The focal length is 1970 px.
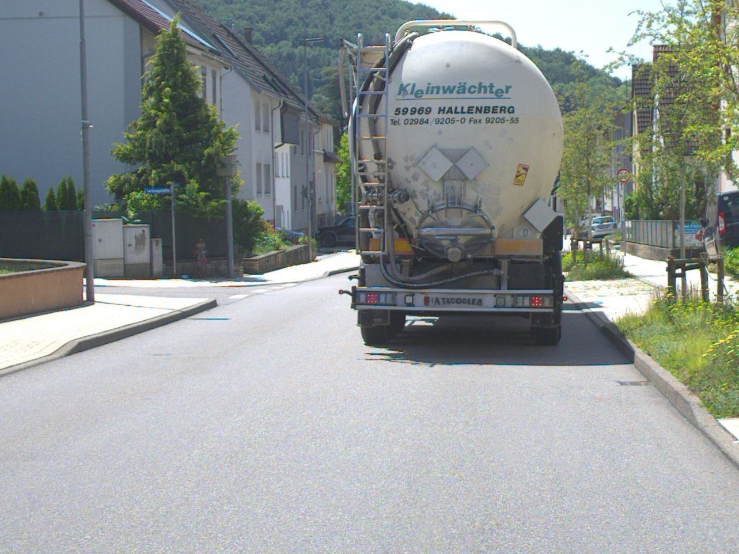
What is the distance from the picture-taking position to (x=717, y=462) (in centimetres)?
1290

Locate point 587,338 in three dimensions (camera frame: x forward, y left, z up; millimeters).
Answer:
(26301, -2915, -825)

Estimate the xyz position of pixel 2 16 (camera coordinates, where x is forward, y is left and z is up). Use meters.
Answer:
(57.32, 10.60, 7.47)

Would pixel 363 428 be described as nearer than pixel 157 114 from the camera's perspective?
Yes

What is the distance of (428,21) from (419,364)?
409 centimetres

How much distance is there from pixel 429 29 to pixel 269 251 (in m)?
39.4

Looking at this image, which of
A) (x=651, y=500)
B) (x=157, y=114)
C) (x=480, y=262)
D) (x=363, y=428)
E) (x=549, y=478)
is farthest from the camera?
(x=157, y=114)

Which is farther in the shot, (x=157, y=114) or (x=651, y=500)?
(x=157, y=114)

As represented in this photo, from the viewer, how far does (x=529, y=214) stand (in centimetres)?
2253

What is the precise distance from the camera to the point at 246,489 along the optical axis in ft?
37.5

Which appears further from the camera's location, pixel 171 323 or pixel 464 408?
pixel 171 323

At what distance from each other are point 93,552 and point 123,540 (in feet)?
1.09

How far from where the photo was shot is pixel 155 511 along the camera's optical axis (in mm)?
10682

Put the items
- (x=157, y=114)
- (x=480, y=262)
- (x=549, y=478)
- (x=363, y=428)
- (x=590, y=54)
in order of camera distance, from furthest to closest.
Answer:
(x=157, y=114), (x=590, y=54), (x=480, y=262), (x=363, y=428), (x=549, y=478)

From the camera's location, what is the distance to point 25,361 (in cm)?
2141

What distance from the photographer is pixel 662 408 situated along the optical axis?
16.6m

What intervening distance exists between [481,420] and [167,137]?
37733mm

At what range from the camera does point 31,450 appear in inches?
541

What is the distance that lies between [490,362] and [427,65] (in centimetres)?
342

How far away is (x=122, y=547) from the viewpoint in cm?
945

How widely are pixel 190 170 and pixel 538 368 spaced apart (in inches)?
1254

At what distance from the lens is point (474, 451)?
13442 millimetres

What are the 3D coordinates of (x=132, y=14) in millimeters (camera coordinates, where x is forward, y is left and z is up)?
(57099, 6823, 7519)
